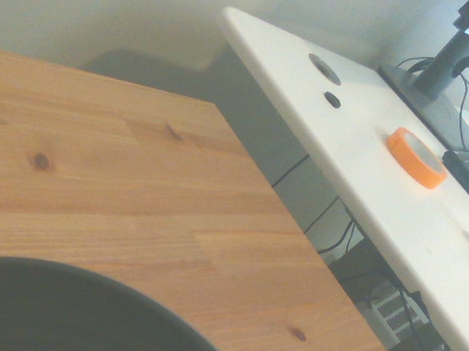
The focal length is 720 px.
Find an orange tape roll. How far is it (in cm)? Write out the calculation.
Location: (414, 156)
Endpoints: (392, 134), (440, 183)
Apparent size = √((440 − 392)² + (183 − 134)²) = 69 px
Real size ≈ 10.6 cm
Distance from the camera = focal length × real size ÷ apparent size = 720 × 10.6 ÷ 69 = 110.6 cm
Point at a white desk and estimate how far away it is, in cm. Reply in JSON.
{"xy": [441, 249], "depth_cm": 95.7}
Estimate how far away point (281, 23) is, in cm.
132.2
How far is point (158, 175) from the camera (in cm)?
61.1
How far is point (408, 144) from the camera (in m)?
1.111
